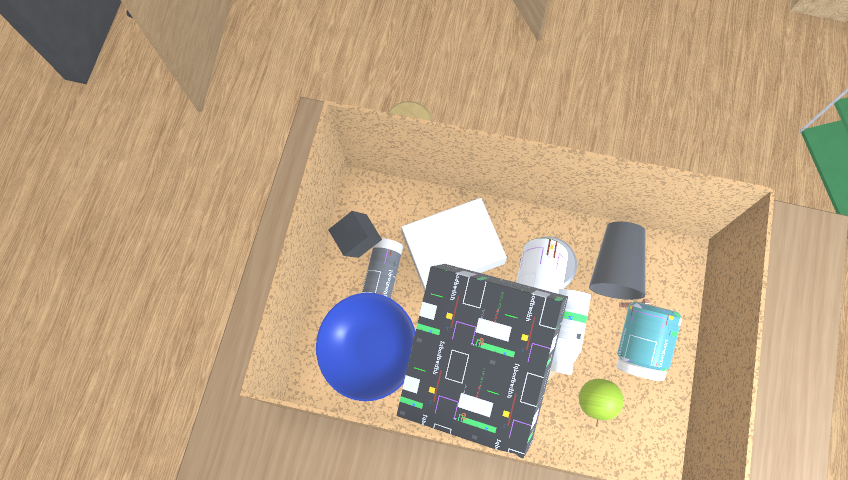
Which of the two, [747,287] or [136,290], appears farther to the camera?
[136,290]

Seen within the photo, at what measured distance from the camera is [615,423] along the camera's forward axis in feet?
3.45

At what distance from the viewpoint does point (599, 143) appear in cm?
220.3

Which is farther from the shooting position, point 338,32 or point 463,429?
point 338,32

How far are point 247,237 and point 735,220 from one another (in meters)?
1.47

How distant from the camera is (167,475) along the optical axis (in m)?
1.94

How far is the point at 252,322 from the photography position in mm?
1106

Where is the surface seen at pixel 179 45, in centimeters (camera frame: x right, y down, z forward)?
(-68.9, -54.8, 202.3)

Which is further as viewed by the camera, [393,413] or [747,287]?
[393,413]

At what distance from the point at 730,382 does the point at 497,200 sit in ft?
1.43

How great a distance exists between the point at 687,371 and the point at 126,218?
1704 millimetres

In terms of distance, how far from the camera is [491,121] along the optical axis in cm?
223.0

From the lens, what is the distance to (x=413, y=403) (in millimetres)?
872

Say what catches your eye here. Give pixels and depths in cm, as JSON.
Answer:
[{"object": "bottle", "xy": [571, 331], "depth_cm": 93.7}, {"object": "bowl", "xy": [365, 346], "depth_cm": 105.1}]

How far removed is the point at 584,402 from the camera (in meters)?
1.02

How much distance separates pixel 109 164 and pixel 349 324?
4.859 feet

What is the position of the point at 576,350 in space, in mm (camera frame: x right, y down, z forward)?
(199, 144, 937)

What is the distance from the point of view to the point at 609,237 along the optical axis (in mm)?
1072
